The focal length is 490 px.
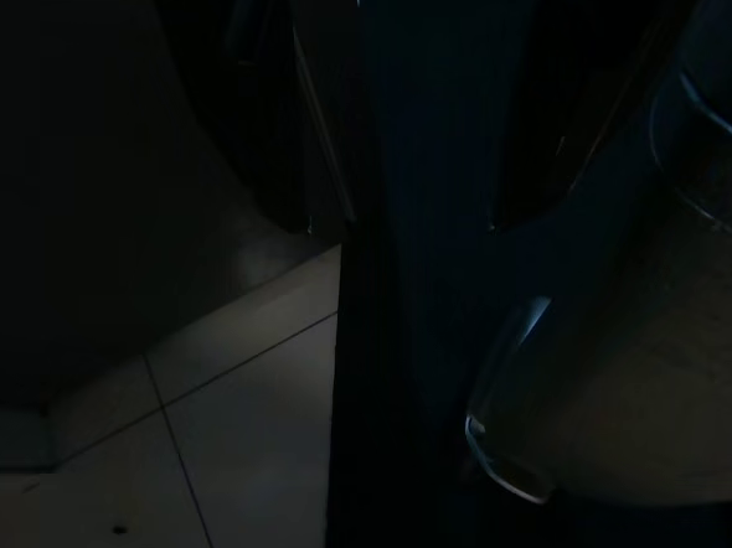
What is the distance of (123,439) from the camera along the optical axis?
70.8 centimetres

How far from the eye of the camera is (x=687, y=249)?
10.9 cm

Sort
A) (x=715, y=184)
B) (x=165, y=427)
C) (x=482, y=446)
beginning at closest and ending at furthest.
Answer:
(x=715, y=184) < (x=482, y=446) < (x=165, y=427)

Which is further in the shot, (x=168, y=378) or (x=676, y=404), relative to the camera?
(x=168, y=378)

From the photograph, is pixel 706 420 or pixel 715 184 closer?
pixel 715 184

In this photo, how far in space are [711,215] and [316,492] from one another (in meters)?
0.620

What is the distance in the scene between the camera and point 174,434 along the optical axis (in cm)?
69.3

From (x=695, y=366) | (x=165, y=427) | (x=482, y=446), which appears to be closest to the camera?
(x=695, y=366)

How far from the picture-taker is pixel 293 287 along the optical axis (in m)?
0.736

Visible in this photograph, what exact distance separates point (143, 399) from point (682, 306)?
751 mm

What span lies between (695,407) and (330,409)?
0.568 m

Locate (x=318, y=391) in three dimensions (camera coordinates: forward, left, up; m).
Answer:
(0.676, 0.066, -0.162)

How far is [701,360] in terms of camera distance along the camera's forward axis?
0.410ft

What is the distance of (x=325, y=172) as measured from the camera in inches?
22.96

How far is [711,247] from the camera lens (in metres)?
0.105

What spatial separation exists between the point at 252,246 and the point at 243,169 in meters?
0.555

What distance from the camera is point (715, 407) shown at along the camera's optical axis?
0.131 m

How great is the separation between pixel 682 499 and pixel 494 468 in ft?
0.494

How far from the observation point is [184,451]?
681mm

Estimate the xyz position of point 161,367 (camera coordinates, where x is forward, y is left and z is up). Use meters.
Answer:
(0.732, 0.308, -0.142)

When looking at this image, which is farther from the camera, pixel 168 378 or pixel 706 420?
pixel 168 378

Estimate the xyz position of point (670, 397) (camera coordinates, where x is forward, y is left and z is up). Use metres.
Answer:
(0.137, -0.085, -0.035)
